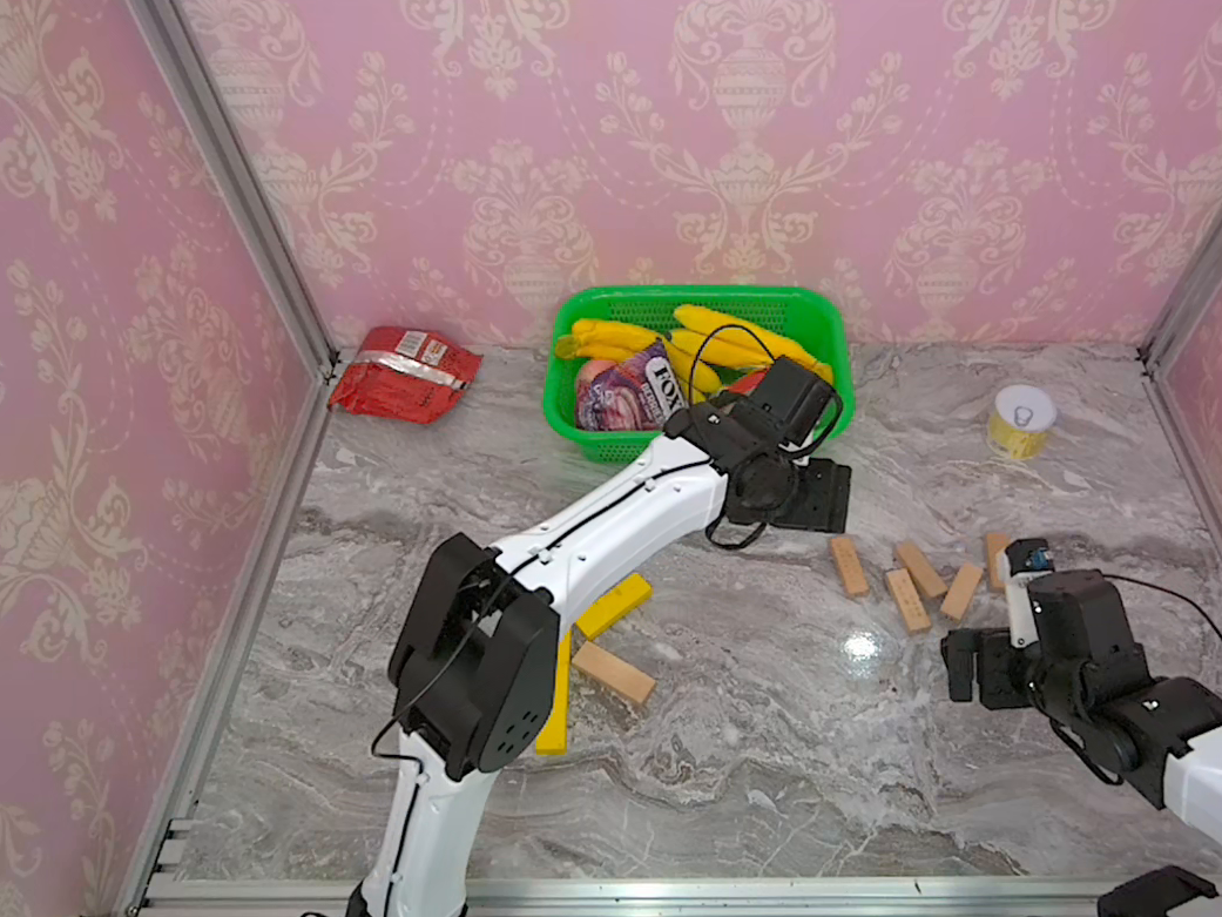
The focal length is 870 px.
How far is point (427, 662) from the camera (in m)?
0.540
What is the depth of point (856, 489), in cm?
108.7
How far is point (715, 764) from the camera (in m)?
0.870
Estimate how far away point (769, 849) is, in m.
0.824
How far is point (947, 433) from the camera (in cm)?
114.6
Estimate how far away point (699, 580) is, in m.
1.005
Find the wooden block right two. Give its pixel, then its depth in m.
(925, 577), 0.995 m
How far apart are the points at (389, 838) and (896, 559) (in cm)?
62.1
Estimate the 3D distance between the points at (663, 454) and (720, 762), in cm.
40.0
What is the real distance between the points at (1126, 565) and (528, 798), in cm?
71.6
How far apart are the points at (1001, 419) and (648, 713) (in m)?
0.562
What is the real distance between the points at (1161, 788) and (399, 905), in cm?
53.4
